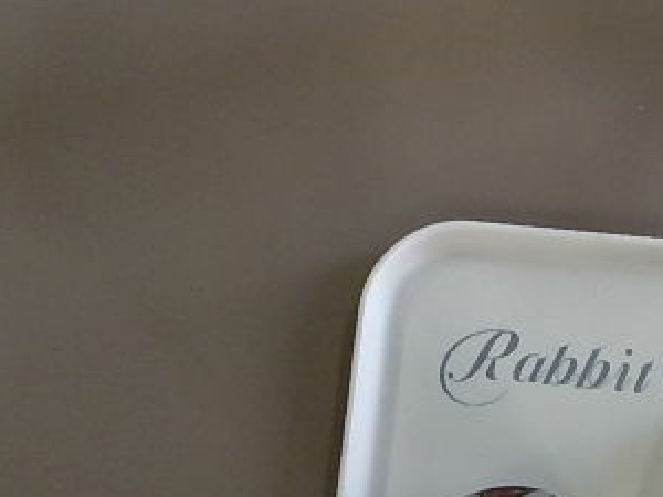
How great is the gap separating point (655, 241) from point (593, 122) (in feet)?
0.169

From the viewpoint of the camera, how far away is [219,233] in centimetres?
38.1

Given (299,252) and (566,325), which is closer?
(566,325)

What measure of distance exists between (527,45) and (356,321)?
12.2 centimetres

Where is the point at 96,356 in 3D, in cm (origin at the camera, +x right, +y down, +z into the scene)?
(-8.3, 3.9, 37.8)

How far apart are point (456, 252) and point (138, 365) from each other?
0.120 metres

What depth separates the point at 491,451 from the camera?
0.347 m

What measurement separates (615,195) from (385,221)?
84 millimetres

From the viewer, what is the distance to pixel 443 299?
1.186 feet

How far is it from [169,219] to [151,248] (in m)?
0.012

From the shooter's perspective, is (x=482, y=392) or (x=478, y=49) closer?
(x=482, y=392)

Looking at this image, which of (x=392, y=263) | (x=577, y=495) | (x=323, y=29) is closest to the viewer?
(x=577, y=495)

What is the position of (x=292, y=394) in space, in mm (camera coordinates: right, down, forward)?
(-13, 51, 364)

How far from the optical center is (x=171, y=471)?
36.5 cm

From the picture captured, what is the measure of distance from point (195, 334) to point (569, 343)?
0.133 meters

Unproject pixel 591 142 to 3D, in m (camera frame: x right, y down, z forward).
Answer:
(0.095, -0.039, 0.366)

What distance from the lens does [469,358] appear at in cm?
35.5

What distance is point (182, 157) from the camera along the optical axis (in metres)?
0.390

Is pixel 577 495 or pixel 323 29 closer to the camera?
pixel 577 495

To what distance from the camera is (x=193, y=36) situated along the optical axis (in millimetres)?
399

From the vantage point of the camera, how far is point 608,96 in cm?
36.9

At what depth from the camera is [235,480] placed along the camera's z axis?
1.183 feet

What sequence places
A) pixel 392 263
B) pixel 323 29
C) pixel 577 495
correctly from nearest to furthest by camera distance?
pixel 577 495 → pixel 392 263 → pixel 323 29
